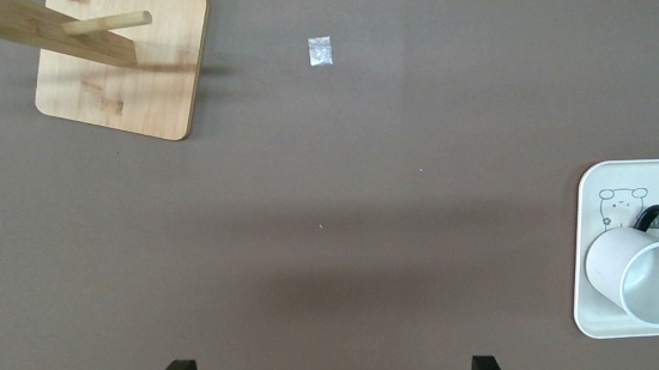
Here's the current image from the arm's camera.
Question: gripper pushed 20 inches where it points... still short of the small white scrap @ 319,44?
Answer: no

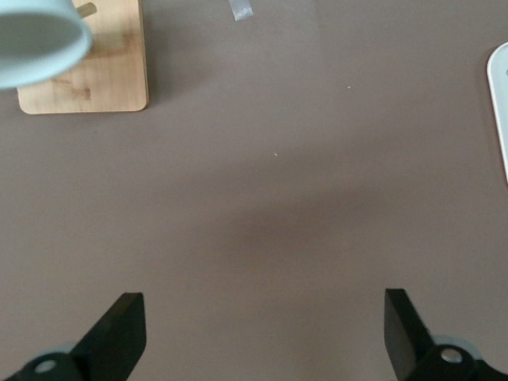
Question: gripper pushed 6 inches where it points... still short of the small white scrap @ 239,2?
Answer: yes

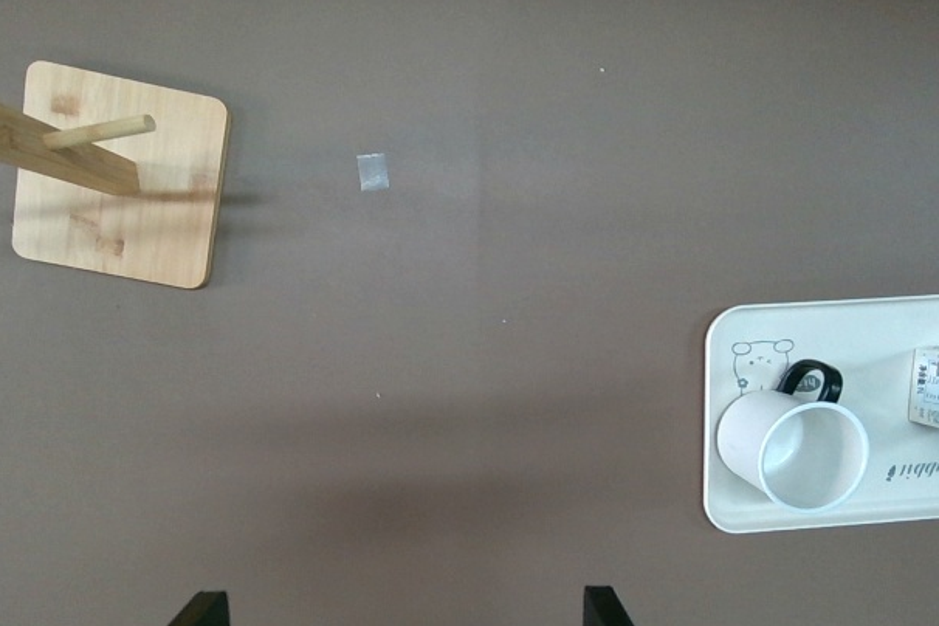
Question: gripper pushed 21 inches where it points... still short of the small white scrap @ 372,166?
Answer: no

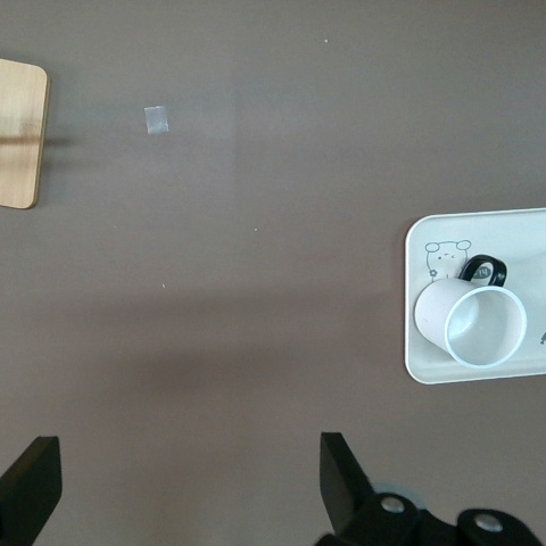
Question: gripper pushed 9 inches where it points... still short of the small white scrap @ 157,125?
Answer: yes

